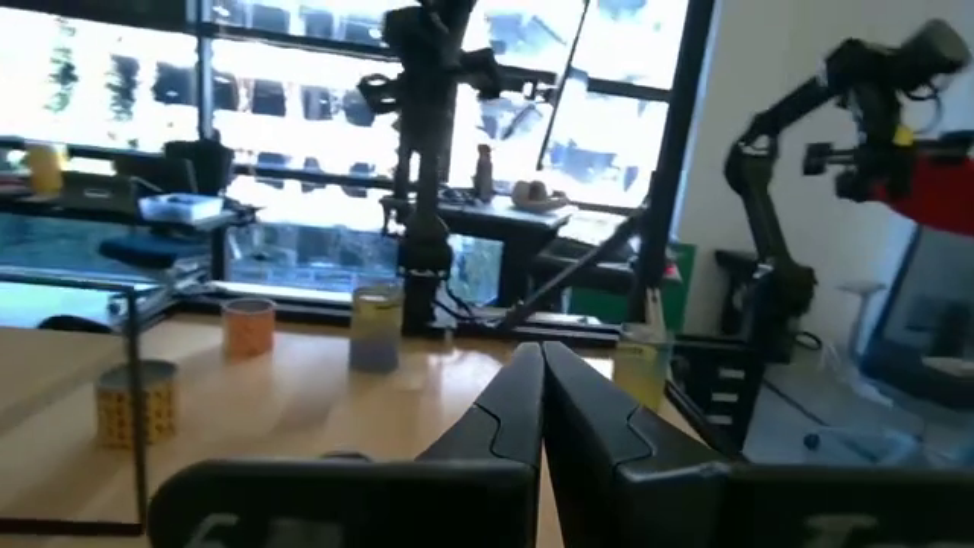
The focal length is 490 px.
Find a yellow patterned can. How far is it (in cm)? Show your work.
Position in the image: (644, 347)
Edges: (614, 359), (669, 372)
Span in the image = √((669 − 614)² + (372 − 359)²) = 57 px
Actual span ≈ 6.7 cm
Distance = focal length × actual span ÷ span in the image = 490 × 6.7 ÷ 57 = 57.6 cm
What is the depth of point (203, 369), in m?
0.589
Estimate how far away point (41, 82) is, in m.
2.964
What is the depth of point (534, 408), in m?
0.073
